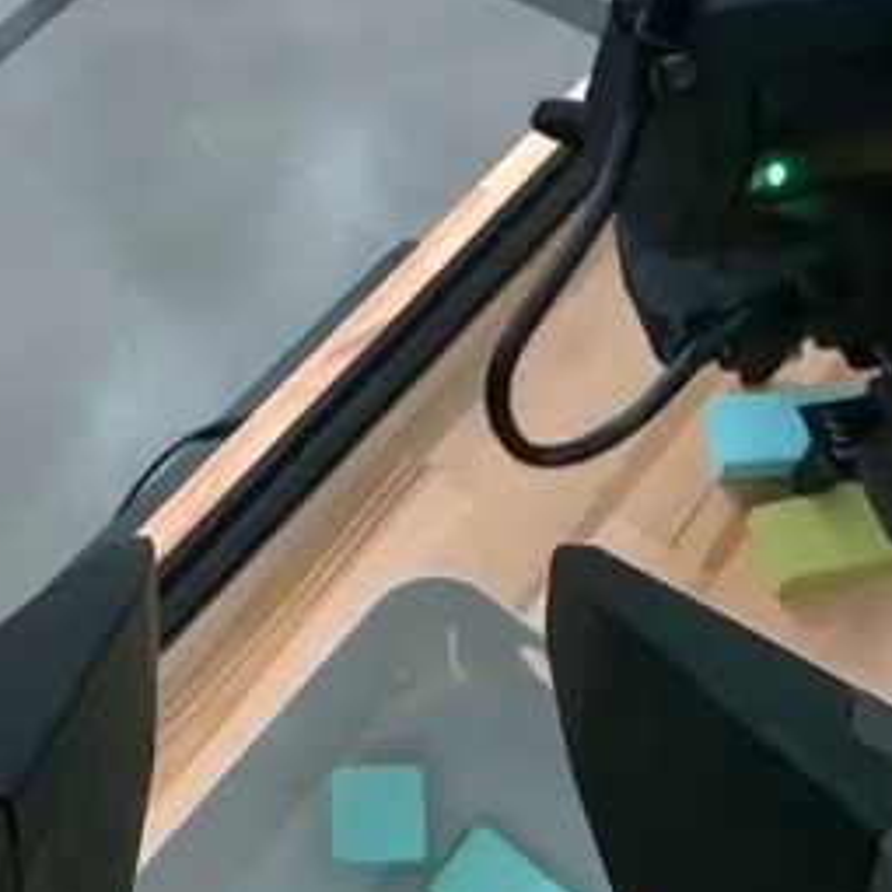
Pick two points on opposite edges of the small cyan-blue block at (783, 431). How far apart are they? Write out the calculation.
Physical size: about 3.5 cm
Edge pixels: (783, 390), (783, 477)
Apparent size = 477 - 390 = 87 px
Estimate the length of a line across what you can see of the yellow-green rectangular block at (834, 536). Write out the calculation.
Physical size: about 3.2 cm
Edge pixels: (824, 494), (846, 582)
Apparent size = sqrt((846 - 824)^2 + (582 - 494)^2) = 91 px
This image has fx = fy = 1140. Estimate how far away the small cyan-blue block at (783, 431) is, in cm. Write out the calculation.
Depth = focal length * physical size / apparent size = 1140 * 3.5 / 87 = 45.9 cm
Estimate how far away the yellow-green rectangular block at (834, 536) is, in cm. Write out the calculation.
Depth = focal length * physical size / apparent size = 1140 * 3.2 / 91 = 40.1 cm
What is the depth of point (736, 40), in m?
0.254
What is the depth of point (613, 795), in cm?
9.0
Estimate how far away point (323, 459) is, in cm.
46.2
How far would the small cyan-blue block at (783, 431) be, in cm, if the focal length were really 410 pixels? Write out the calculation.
Depth = focal length * physical size / apparent size = 410 * 3.5 / 87 = 16.5 cm
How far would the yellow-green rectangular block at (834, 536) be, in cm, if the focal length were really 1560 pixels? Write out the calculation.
Depth = focal length * physical size / apparent size = 1560 * 3.2 / 91 = 54.9 cm
